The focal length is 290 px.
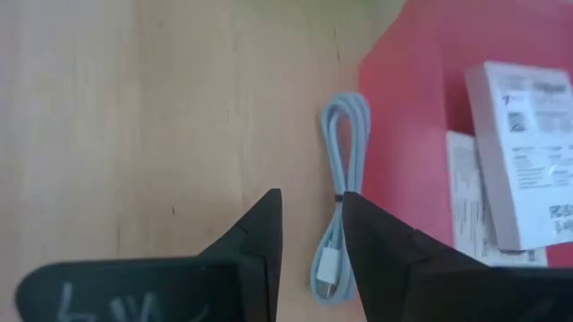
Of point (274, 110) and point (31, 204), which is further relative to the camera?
point (274, 110)

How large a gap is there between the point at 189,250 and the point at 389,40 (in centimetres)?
14.5

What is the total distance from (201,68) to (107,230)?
8.8 centimetres

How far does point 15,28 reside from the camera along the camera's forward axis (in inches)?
4.84

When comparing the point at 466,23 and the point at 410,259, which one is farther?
the point at 466,23

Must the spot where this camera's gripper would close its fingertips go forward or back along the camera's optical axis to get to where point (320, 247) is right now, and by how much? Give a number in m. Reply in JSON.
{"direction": "forward", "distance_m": 0.039}

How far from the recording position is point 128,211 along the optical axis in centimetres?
12.9

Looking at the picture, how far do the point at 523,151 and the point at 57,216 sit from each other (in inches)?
9.79

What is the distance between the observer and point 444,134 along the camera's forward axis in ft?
0.373

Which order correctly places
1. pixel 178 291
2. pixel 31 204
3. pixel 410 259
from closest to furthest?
pixel 178 291 < pixel 410 259 < pixel 31 204

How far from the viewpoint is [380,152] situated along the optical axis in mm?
156

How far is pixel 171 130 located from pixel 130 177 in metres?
0.028

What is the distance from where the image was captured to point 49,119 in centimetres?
12.3

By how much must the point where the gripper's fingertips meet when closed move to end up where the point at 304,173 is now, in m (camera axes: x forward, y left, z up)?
(0.052, 0.000, 0.011)

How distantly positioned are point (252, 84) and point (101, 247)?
10.4 cm

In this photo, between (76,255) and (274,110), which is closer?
(76,255)

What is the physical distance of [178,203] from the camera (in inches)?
5.38

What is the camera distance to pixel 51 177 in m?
0.121

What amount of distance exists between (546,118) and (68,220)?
0.908ft

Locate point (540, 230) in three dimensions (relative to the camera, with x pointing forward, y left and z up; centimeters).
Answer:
(17.1, -15.1, -4.1)

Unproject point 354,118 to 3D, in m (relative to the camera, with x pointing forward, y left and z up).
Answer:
(0.152, -0.036, 0.022)

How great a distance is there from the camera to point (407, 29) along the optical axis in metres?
0.137

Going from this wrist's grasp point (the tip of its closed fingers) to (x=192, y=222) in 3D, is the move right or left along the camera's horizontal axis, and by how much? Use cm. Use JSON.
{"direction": "left", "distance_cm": 5.5}

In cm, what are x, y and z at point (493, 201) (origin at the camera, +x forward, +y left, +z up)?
(17.6, -12.7, -2.5)

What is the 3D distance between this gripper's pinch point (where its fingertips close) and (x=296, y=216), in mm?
49

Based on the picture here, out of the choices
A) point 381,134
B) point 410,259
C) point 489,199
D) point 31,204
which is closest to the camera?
point 410,259

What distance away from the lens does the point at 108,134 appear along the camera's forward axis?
130 millimetres
